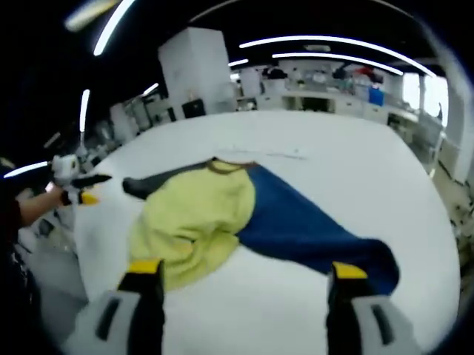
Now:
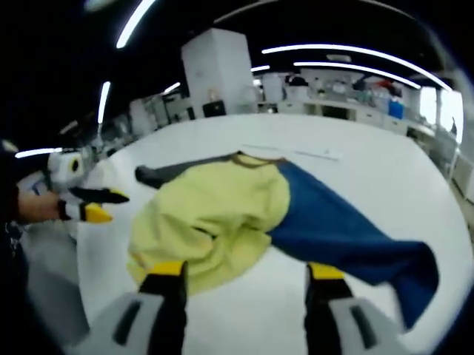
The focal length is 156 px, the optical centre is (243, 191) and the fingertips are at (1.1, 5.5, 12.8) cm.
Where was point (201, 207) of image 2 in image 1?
[181, 216]
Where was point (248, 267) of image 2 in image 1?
[220, 263]
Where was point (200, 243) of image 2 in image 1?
[182, 247]
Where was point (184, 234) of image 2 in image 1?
[168, 240]
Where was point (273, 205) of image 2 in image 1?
[240, 210]
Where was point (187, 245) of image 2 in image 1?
[172, 249]
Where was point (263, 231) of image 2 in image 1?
[232, 233]
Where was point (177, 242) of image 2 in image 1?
[163, 248]
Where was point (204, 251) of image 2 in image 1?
[185, 254]
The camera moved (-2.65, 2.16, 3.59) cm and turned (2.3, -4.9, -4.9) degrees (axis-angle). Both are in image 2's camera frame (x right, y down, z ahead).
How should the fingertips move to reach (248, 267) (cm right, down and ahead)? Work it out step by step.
In image 1: (220, 263)
Lens distortion: too large to triangulate
Depth by eye ≈ 15.2 cm
Right of the camera ≈ 0.6 cm
Down from the camera ≈ 8.1 cm
Offset = (right, down, depth) - fingertips = (0.6, 8.1, 15.2) - (1.1, 5.5, 12.8) = (-0.5, 2.6, 2.4) cm
Between the fingers? no
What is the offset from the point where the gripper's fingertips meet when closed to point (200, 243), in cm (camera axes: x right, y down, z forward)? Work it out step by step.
In image 1: (182, 247)
Lens distortion: small
Without the rotation = (182, 247) rotated by (-2.3, 4.9, 4.9) degrees = (191, 248)
Shift in x = 191 - 200 = -9 px, too small to triangulate
Depth by eye ≈ 16.3 cm
Right of the camera ≈ -4.8 cm
Down from the camera ≈ 5.9 cm
Offset = (right, down, depth) - fingertips = (-4.8, 5.9, 16.3) - (1.1, 5.5, 12.8) = (-5.9, 0.4, 3.5) cm
Between the fingers? no
